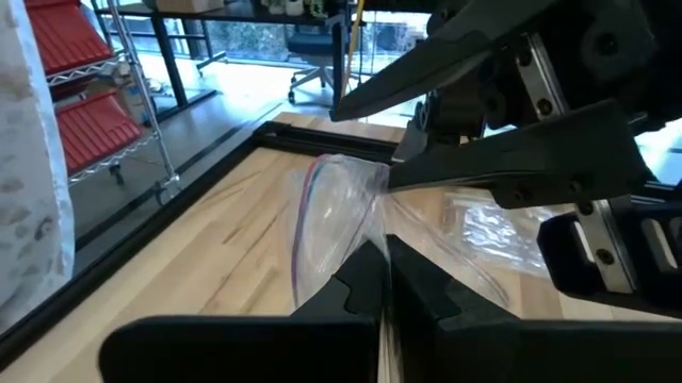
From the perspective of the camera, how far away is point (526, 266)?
44.4cm

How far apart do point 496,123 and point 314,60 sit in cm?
278.7

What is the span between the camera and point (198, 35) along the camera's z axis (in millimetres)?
3532

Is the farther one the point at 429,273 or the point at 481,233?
the point at 481,233

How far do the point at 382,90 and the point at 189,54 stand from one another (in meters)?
4.205

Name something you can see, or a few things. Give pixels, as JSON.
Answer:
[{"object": "clear zip bag", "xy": [331, 217]}]

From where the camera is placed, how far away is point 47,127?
3.296 feet

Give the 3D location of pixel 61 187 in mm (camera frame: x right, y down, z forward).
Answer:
(-914, -22, 1103)

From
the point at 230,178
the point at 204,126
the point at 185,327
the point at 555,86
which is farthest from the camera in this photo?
the point at 204,126

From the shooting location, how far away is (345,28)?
198.0 centimetres

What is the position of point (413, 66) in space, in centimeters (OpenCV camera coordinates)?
(2.2, -4.0, 10.8)

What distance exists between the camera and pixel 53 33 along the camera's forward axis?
3.836 ft

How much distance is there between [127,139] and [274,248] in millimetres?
1338

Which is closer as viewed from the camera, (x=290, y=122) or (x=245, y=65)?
(x=290, y=122)

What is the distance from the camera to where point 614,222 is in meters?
0.125

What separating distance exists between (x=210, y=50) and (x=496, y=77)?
405.1 cm

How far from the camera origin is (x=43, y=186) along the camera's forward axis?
108.9 centimetres

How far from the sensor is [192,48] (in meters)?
3.646
